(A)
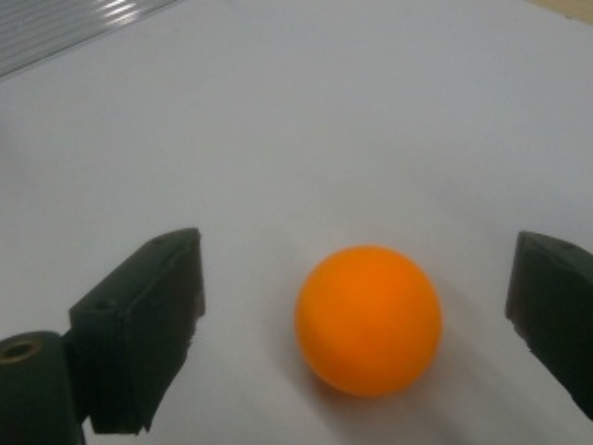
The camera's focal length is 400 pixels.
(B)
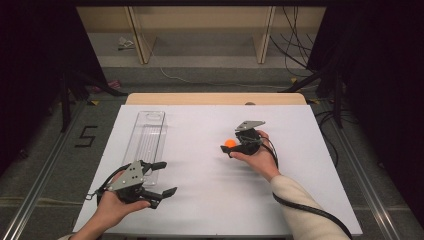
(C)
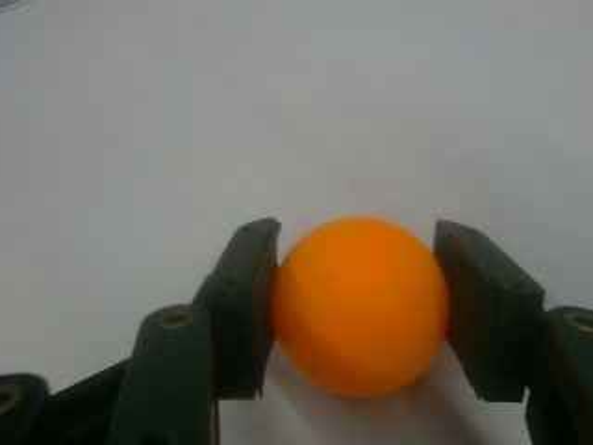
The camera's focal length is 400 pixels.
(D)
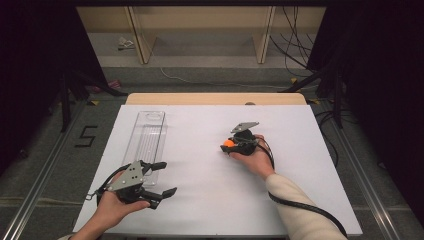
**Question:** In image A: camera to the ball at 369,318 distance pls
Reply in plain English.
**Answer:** The ball at 369,318 has a depth from the camera of 100 mm.

